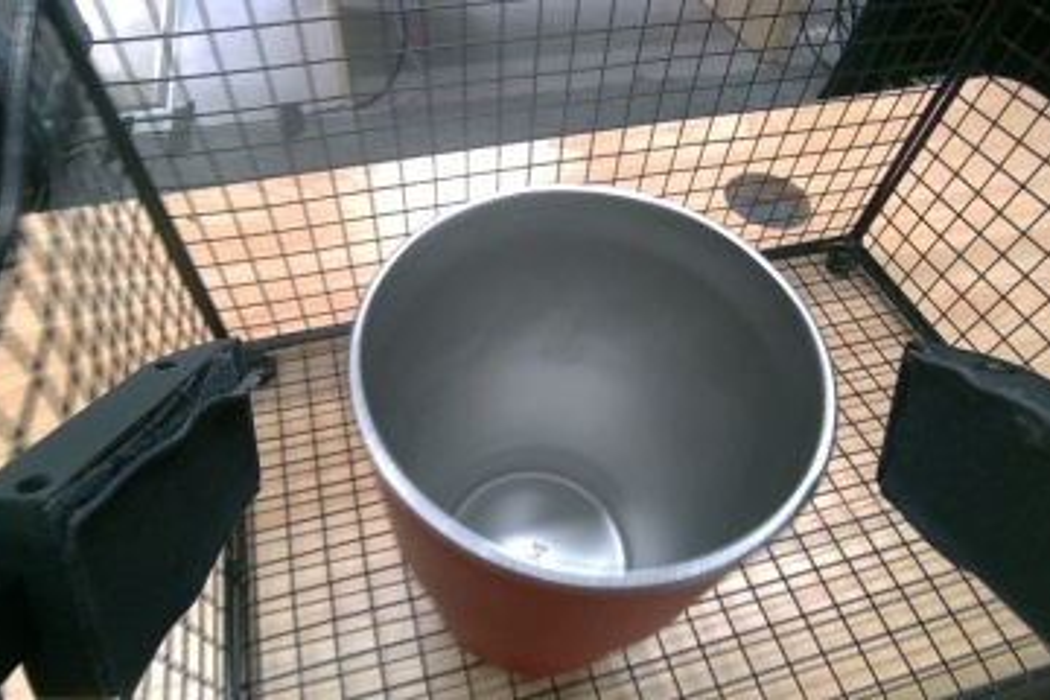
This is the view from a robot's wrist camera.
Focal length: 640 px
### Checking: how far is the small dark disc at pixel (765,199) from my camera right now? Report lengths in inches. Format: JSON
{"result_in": 14.5}

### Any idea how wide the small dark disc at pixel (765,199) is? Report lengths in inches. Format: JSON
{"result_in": 1.9}

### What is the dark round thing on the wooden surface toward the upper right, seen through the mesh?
A dark round patch, like a hole or cover

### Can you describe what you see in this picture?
A reddish metal-lined cup stands in a black wire mesh basket on a light wooden surface, with dark gripper fingers on either side.

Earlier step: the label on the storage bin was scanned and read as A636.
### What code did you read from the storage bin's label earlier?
A636

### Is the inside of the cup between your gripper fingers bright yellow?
No, the inside of the cup is a silvery metallic grey.

